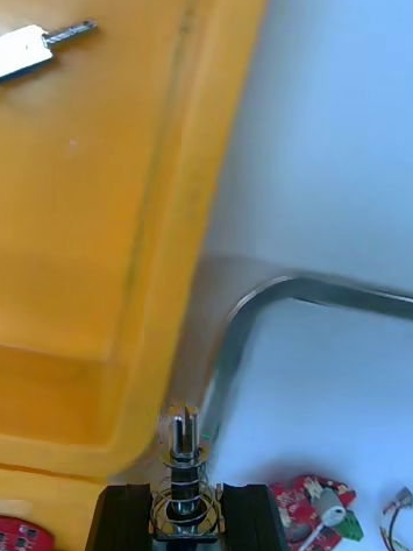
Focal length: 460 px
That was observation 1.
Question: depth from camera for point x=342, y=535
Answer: roughly 11.6 in

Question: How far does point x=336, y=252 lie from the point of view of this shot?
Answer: roughly 9.8 in

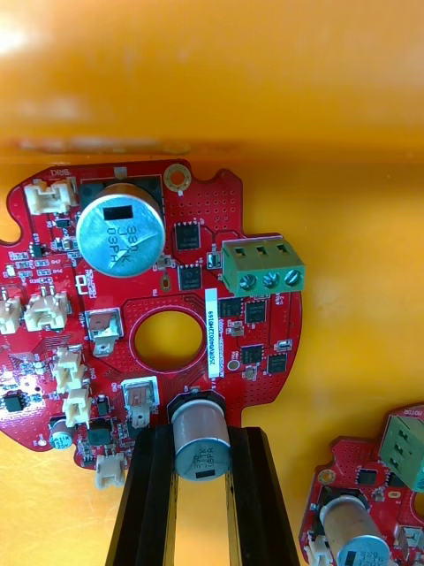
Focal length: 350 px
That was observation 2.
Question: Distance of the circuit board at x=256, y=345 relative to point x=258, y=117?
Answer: roughly 2.4 in

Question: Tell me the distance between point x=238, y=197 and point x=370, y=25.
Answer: roughly 1.8 in

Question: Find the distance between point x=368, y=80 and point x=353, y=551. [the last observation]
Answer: roughly 5.0 in

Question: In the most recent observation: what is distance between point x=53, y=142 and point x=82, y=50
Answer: roughly 0.8 in

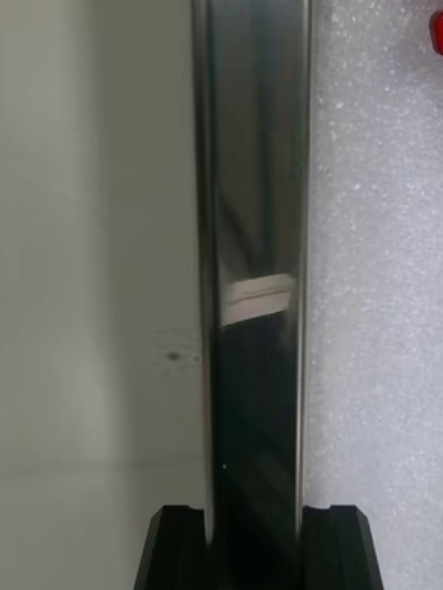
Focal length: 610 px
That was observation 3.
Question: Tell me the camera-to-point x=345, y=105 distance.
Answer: roughly 4.3 in

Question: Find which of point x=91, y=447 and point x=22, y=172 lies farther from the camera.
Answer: point x=91, y=447

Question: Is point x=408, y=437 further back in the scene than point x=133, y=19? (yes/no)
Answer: yes

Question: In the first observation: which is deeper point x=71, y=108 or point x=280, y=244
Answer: point x=280, y=244

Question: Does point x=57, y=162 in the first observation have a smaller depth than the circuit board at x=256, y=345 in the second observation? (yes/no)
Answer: no

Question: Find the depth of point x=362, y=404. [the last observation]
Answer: roughly 5.4 in

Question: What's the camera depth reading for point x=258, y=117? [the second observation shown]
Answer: roughly 3.2 in

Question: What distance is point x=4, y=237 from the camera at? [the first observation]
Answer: roughly 8.8 in

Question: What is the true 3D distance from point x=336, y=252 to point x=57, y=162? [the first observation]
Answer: roughly 5.9 in

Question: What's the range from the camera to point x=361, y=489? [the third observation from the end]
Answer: roughly 11.9 in

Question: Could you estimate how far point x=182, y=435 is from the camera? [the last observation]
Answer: roughly 5.2 in

